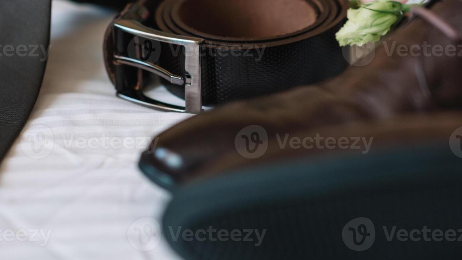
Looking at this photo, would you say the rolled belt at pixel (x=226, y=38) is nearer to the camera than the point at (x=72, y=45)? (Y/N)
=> Y
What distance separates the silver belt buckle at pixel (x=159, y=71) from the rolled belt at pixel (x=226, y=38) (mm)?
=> They're about 41 mm apart.
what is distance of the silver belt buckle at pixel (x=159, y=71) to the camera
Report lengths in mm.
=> 484 mm.
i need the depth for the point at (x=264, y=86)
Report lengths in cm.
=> The depth is 49.2 cm.
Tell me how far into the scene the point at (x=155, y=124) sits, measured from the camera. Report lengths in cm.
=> About 48.8 cm.
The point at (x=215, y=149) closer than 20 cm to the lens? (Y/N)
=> N
